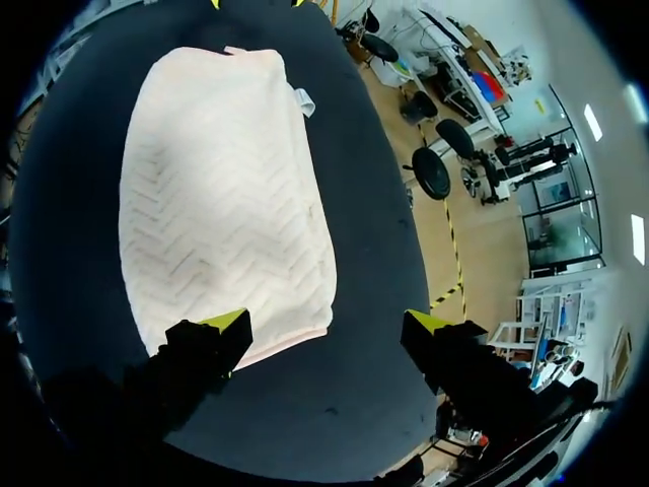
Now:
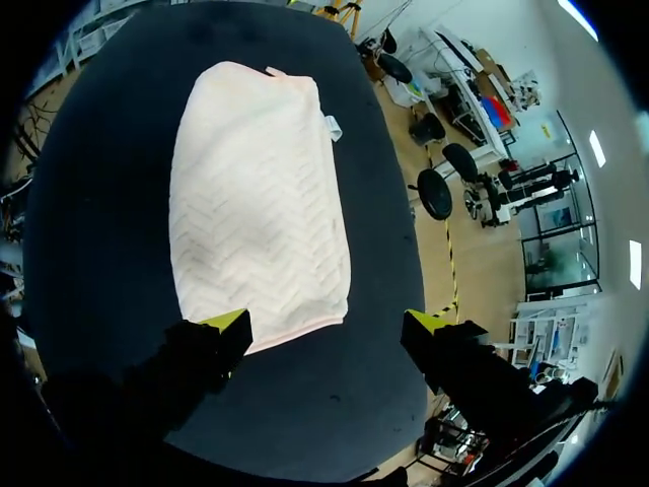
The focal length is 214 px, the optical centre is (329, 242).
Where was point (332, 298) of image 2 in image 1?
[311, 305]
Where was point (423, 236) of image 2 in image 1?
[422, 219]
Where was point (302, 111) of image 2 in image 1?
[265, 86]
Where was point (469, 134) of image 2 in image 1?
[461, 111]
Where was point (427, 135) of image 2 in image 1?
[419, 114]
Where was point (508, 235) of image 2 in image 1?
[508, 212]
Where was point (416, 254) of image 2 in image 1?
[415, 239]
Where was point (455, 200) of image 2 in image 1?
[453, 178]
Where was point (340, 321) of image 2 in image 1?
[323, 332]
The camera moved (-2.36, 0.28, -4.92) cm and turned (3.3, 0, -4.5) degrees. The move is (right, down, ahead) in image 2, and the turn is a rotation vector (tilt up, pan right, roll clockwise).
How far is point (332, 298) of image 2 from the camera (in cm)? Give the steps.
Same point in image 1: (311, 305)
Lens distortion: small
With the camera's turn undone = (311, 305) rotated by (-3.3, 0, 4.5) degrees = (305, 317)
Disparity in x = 305 - 332 = -27 px
Pixels from centre = 305 - 329 = -24 px
Depth = (focal length * move right - pixels from centre * move ahead) / disparity = (214 * (-2.36) - (-24) * (-4.92)) / (-27) = (-505.04 - 118.08) / (-27) = -623.12 / (-27) = 23.1 cm
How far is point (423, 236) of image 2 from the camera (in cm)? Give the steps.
Same point in image 1: (422, 219)
Lens distortion: too large to triangulate
Estimated depth: about 141.5 cm
